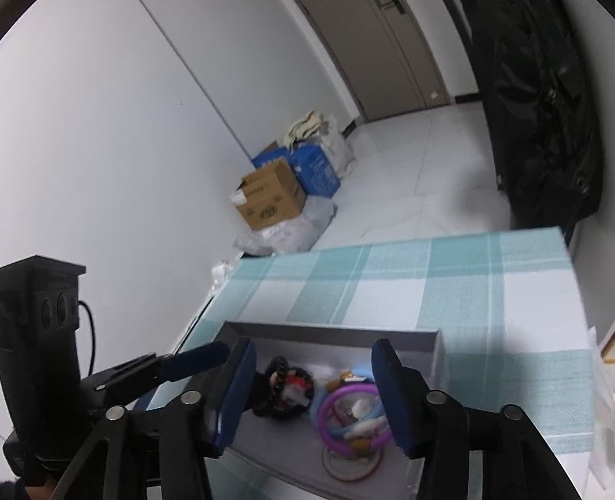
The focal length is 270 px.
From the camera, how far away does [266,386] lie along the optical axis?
6.96 inches

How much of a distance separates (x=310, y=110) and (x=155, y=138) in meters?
1.216

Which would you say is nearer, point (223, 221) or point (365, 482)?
point (365, 482)

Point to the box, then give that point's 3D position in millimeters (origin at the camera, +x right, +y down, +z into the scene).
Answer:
(329,330), at (14, 51, 168)

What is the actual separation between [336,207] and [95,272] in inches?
43.41

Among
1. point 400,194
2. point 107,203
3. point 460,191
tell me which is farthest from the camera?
point 400,194

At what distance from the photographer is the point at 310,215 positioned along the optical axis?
117.5 centimetres

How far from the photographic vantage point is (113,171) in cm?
81.6

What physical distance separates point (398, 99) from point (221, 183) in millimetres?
1755

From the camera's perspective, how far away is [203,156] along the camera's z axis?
114.2 centimetres

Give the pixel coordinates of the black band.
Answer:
(278, 379)

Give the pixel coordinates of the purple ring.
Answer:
[349,389]

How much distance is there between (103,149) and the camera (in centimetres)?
77.5

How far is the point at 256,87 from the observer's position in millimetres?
1410

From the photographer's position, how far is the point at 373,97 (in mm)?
2119

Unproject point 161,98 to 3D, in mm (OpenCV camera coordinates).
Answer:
(-651, -692, 950)

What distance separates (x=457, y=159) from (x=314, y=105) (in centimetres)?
118.5

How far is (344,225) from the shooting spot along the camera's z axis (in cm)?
118.1

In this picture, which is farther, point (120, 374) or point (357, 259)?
point (357, 259)

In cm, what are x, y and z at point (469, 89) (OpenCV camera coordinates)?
(129.1, -134.3, 164.1)
